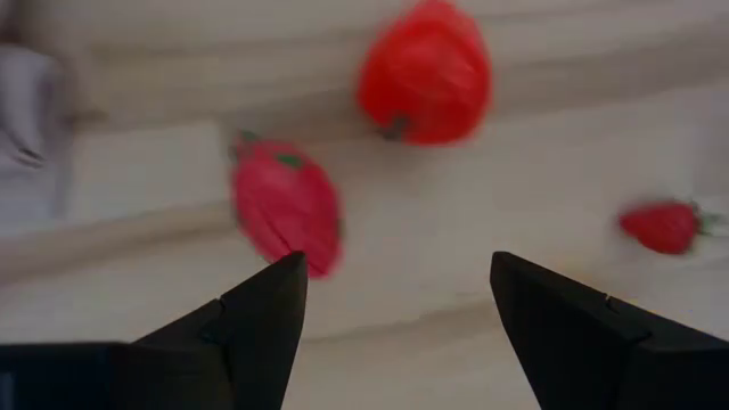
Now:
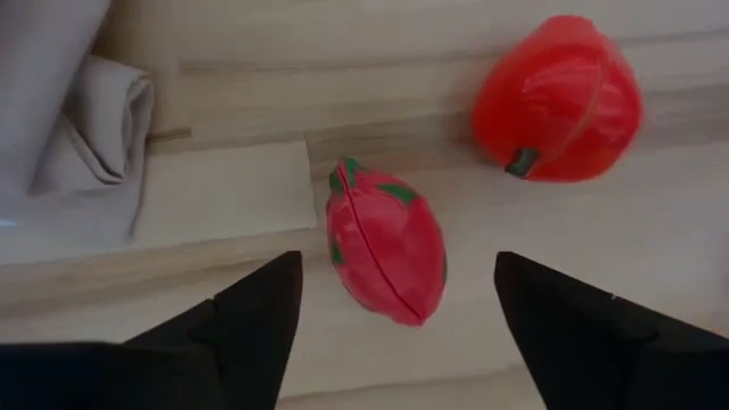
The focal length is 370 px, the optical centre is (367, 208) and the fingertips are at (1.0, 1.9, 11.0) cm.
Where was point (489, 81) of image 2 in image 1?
[368, 59]
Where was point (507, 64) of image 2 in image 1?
[380, 44]
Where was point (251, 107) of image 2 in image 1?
[161, 89]
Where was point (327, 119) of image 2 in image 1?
[233, 98]
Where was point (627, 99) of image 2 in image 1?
[478, 75]
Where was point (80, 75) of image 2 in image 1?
out of view
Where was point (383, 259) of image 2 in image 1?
[273, 218]
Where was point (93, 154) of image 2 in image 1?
[8, 136]
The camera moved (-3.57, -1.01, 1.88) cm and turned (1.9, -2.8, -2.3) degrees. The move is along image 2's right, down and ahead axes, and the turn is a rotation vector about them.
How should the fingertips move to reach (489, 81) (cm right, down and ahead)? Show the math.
In image 1: (368, 59)
Lens distortion: small
Without the rotation = (368, 59) rotated by (-1.9, 2.8, 2.3) degrees = (392, 73)
Parallax in x = 392 − 489 = -97 px
Pixels from centre = 392 − 367 = 25 px
Depth = (focal length × move right − pixels from centre × move ahead) / parallax = (370 × (-3.57) − 25 × 1.88) / (-97) = (-1320.9 − 47) / (-97) = -1367.9 / (-97) = 14.1 cm
Right of the camera = (x − centre x) × depth / focal length = (489 − 367) × 14.1 / 370 = 4.6 cm
Down from the camera = (y − centre y) × depth / focal length = (81 − 208) × 14.1 / 370 = -4.8 cm
From the fingertips = (right, down, depth) − fingertips = (4.6, -4.8, 14.1) − (1.0, 1.9, 11.0) = (3.6, -6.7, 3.1) cm
Between the fingers? no
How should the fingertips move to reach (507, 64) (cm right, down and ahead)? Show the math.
In image 1: (380, 44)
Lens distortion: small
Without the rotation = (380, 44) rotated by (-1.9, 2.8, 2.3) degrees = (404, 59)
Parallax in x = 404 − 507 = -103 px
Pixels from centre = 404 − 367 = 37 px
Depth = (focal length × move right − pixels from centre × move ahead) / parallax = (370 × (-3.57) − 37 × 1.88) / (-103) = (-1320.9 − 69.56) / (-103) = -1390.46 / (-103) = 13.5 cm
Right of the camera = (x − centre x) × depth / focal length = (507 − 367) × 13.5 / 370 = 5.1 cm
Down from the camera = (y − centre y) × depth / focal length = (64 − 208) × 13.5 / 370 = -5.3 cm
From the fingertips = (right, down, depth) − fingertips = (5.1, -5.3, 13.5) − (1.0, 1.9, 11.0) = (4.1, -7.2, 2.5) cm
Between the fingers? no
